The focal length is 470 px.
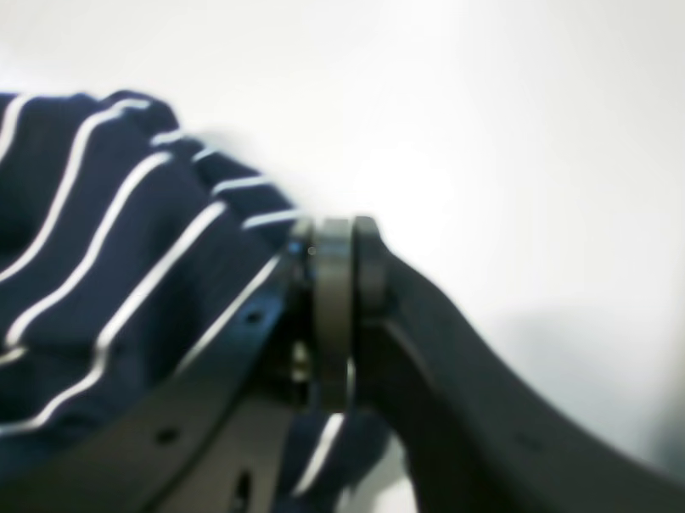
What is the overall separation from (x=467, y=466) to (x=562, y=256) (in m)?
0.14

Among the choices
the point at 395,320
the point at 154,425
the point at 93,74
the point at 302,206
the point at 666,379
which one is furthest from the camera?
the point at 93,74

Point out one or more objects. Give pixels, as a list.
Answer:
- cloth (30, 259)

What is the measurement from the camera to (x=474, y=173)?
0.664 ft

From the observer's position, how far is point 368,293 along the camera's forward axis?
0.09 meters

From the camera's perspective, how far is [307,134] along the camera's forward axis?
23.6cm

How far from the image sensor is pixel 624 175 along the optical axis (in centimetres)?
18.4

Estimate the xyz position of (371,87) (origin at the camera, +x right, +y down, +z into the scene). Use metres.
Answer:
(0.014, -0.084, 0.236)

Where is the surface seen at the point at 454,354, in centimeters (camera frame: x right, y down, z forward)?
(1.8, 1.6, 7.3)

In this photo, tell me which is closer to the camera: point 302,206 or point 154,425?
point 154,425

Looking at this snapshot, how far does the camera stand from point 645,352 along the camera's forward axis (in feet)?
0.52

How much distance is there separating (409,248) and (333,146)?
0.07 m

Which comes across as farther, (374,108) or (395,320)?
(374,108)

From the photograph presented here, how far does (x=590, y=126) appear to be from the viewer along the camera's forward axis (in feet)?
0.64

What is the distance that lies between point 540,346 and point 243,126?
0.596 feet

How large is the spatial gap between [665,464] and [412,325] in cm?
12.4

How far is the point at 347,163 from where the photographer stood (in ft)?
0.73

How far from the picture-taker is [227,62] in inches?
10.82
